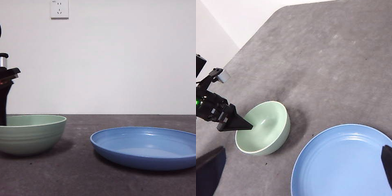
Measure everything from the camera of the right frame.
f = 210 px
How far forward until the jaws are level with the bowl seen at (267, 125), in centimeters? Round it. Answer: The remaining forward travel before the fingers are even with the bowl seen at (267, 125) is 37cm.
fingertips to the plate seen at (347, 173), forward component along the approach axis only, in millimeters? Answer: In the gripper's forward direction, the gap from the tips to the plate seen at (347, 173) measures 200mm.
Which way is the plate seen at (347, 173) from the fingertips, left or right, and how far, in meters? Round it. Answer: Measured sideways from the fingers, the position of the plate seen at (347, 173) is 0.08m to the right.
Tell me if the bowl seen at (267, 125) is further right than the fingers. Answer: nope
